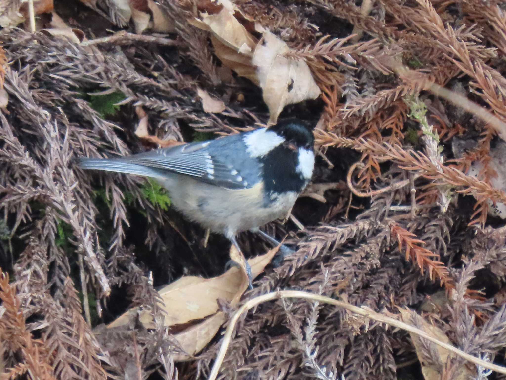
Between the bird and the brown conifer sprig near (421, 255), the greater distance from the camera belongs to the bird.
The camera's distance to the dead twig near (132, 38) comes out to thirty-three centimetres.
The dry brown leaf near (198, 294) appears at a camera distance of thirty centimetres.
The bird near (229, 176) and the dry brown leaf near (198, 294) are eight centimetres apart.
